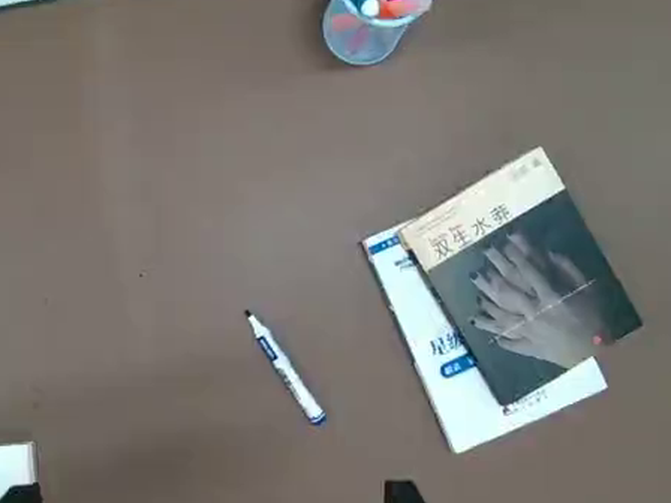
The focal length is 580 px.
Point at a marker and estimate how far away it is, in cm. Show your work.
Location: (280, 361)
Endpoints: (246, 310), (320, 422)
Size in the image = sqrt((320 - 246)^2 + (422 - 310)^2) = 134 px
Actual size ≈ 13.8 cm
Depth = focal length * actual size / size in the image = 580 * 13.8 / 134 = 59.7 cm
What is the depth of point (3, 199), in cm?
60.4
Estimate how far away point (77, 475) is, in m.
0.60
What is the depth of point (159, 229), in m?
0.60
